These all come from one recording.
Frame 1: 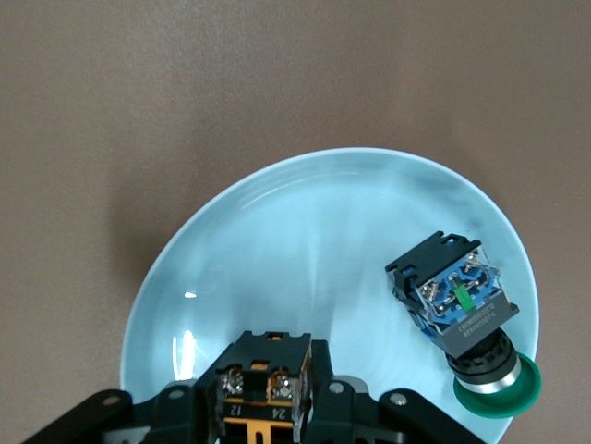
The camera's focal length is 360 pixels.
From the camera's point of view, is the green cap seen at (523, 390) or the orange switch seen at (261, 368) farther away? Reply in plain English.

The green cap sits farther back.

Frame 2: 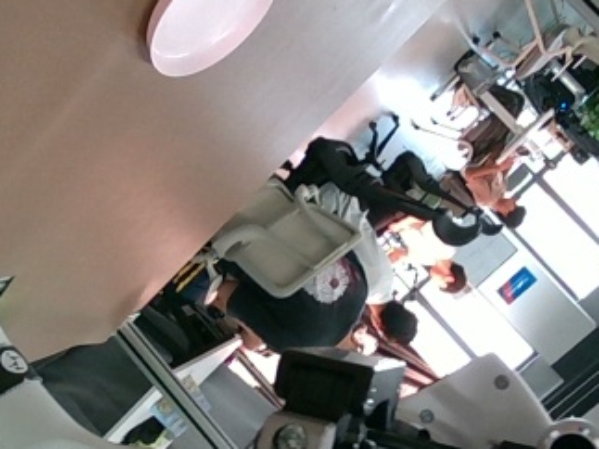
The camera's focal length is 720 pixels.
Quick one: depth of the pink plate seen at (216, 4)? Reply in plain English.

I'd estimate 83.6 cm.

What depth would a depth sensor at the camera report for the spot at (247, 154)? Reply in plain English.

Approximately 133.3 cm.

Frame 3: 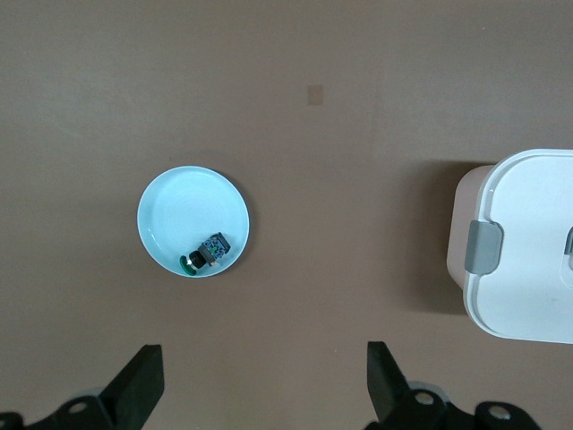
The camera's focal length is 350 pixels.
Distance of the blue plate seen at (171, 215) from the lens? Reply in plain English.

Approximately 57.7 cm.

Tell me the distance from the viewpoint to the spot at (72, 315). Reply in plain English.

The depth is 62.4 cm.

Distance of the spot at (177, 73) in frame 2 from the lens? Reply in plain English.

88.0 cm, roughly.

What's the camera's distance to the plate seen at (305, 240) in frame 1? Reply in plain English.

About 15.5 cm from the camera.

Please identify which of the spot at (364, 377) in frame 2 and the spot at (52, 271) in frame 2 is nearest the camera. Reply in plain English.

Closer: the spot at (364, 377) in frame 2

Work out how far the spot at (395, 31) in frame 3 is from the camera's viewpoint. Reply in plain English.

Looks like 51.3 cm.

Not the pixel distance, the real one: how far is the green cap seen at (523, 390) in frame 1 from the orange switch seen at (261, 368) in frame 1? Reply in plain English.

Just about 11.9 cm.

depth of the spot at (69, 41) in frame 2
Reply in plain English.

The depth is 71.5 cm.

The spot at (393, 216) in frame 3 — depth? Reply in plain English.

56.2 cm.

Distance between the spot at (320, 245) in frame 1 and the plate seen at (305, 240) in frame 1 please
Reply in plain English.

About 0.7 cm.

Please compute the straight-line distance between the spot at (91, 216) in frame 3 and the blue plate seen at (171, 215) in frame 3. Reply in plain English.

roughly 14.2 cm

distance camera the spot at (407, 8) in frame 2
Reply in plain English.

It's roughly 131.9 cm from the lens.

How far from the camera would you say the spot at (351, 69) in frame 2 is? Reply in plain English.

It's about 136.4 cm away.

